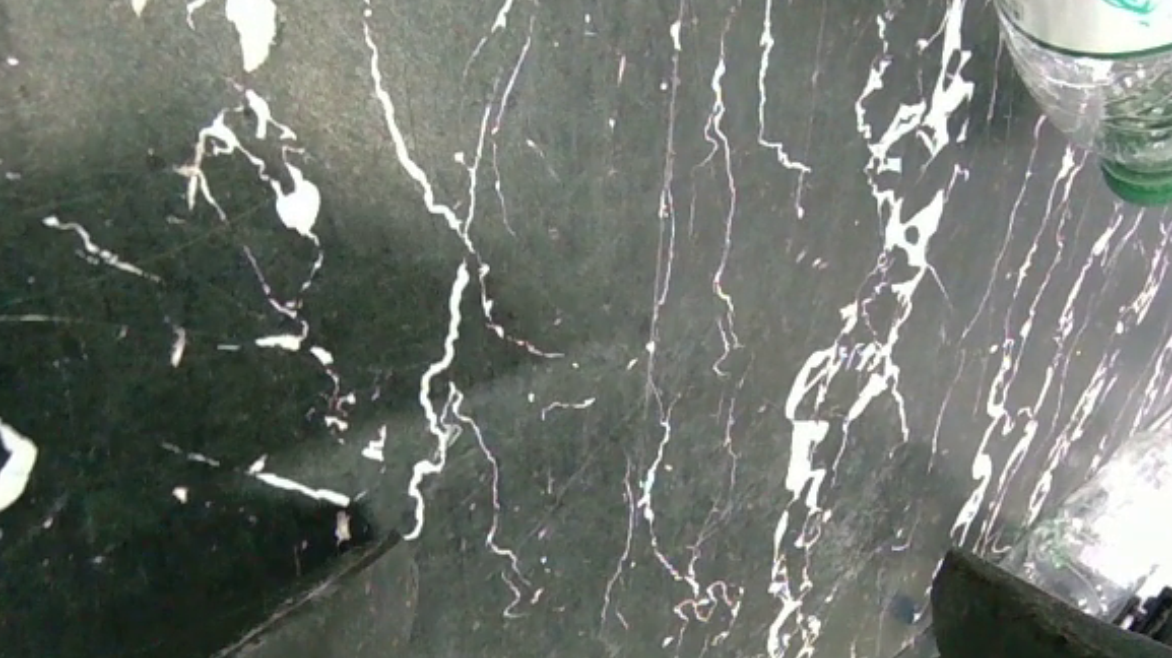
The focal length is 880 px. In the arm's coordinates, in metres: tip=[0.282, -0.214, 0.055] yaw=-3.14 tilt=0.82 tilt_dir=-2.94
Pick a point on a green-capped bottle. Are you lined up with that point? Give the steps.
Green-capped bottle: pixel (1152, 37)
Going straight down, the gripper lands at: (529, 461)
Offset right in the picture ≈ 0.120 m
Offset up in the picture ≈ 0.062 m
Picture right, in the arm's axes = (cos(yaw), sin(yaw)) = (cos(-3.14), sin(-3.14)) = (-1.000, -0.002)
Picture up, in the arm's axes = (-sin(yaw), cos(yaw)) = (0.002, -1.000)
Move = offset right × picture right + offset up × picture up = 0.120 × (-1.000, -0.002) + 0.062 × (0.002, -1.000) = (-0.120, -0.062) m
New position = tip + move = (0.282, -0.214) + (-0.120, -0.062) = (0.162, -0.276) m
Distance to move = √((-0.120)² + (-0.062)²) = 0.135 m
Lined up (within 0.02 m)? 0.135 ≥ 0.02, so no
